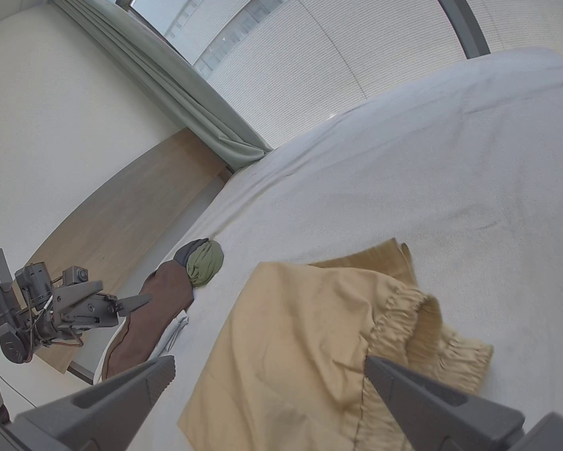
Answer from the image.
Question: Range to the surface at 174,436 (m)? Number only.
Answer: 0.157

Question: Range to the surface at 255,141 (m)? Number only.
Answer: 1.250

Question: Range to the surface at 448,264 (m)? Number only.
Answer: 0.153

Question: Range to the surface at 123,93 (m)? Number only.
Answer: 1.007

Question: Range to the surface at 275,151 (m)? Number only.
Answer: 1.168

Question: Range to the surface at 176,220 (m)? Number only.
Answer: 1.041

